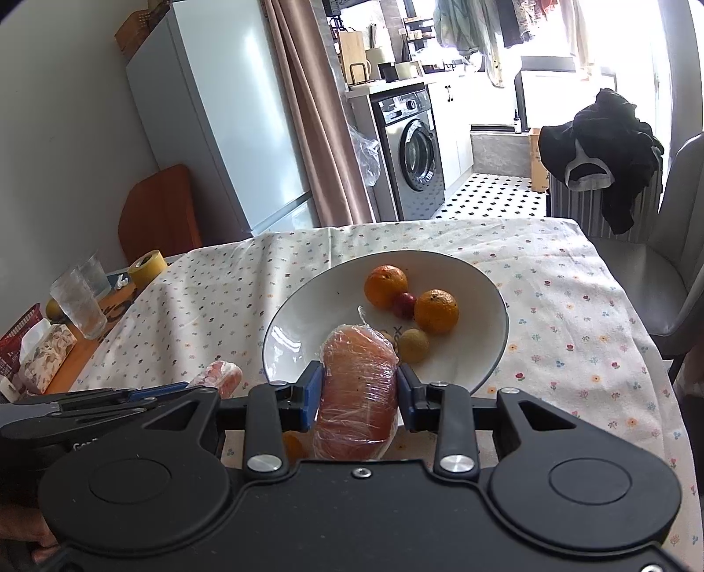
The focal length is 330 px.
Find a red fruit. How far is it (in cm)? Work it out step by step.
Pixel: (404, 302)
Endpoints: (401, 318), (405, 292)
Span in pixels = √((405 - 401)² + (318 - 292)²) = 26 px
Physical span ≈ 2.4 cm
Depth = focal length × physical span / span in pixels = 330 × 2.4 / 26 = 30.5 cm
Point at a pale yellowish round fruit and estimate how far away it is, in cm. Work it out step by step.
Pixel: (414, 344)
Endpoints: (413, 328), (413, 363)
Span in pixels = 363 - 328 = 35 px
Physical span ≈ 2.8 cm
Depth = focal length × physical span / span in pixels = 330 × 2.8 / 35 = 26.4 cm
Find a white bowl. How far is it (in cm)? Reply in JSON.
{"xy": [463, 356], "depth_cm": 24.9}
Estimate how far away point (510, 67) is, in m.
1.514
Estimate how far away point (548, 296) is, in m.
0.286
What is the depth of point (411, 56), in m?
2.198
